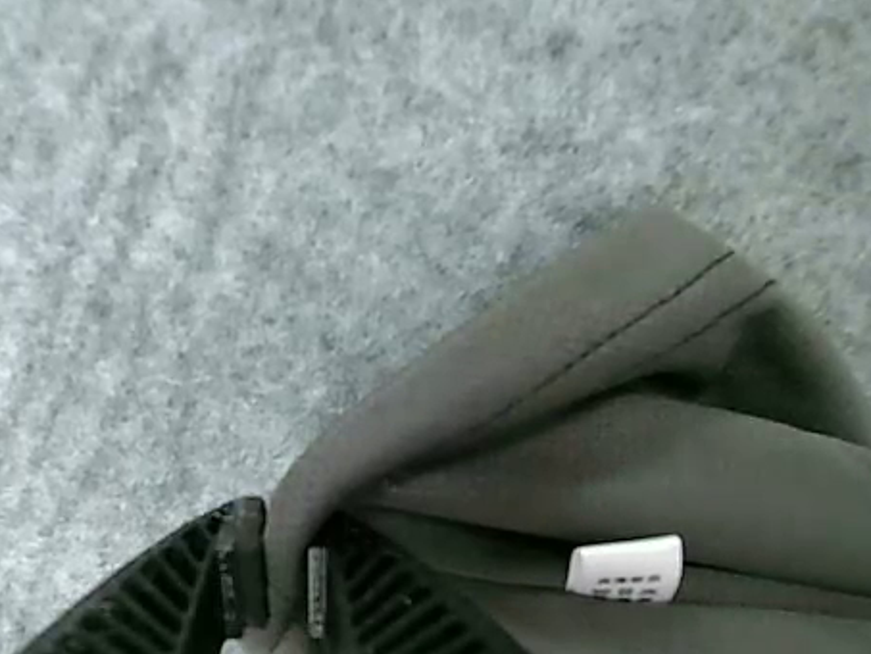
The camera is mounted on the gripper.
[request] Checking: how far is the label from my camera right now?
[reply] approximately 14 centimeters
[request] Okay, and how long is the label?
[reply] approximately 2 centimeters
